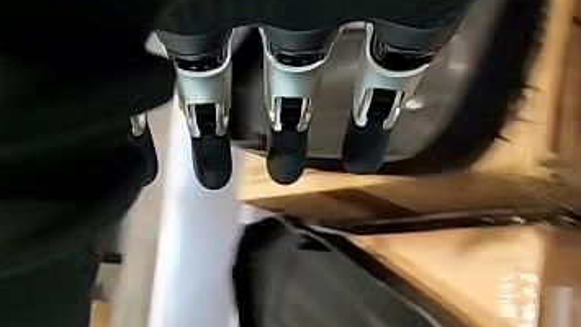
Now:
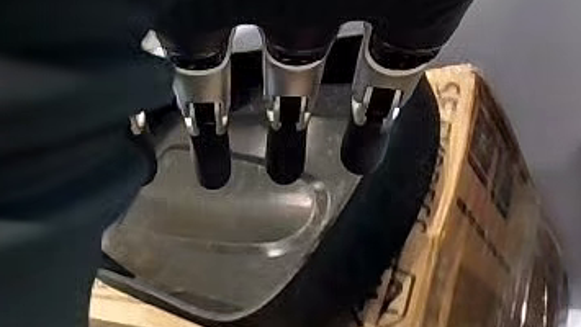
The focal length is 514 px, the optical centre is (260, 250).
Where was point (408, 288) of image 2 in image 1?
[536, 99]
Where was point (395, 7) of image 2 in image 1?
on the gripper
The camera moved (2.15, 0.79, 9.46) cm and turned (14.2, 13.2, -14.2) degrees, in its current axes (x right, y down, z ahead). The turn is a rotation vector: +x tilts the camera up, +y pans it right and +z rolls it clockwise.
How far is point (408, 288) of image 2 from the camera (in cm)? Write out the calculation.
Match in image 1: (536, 99)
Lens distortion: small
Without the rotation = (536, 99) rotated by (-14.2, -13.2, 14.2) degrees = (404, 287)
Disparity in x = 404 - 408 = -4 px, too small to triangulate
Estimated depth: about 19.6 cm
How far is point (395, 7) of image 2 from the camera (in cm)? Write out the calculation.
Match in image 1: it moves with the camera, so can't triangulate
Estimated depth: about 8.1 cm
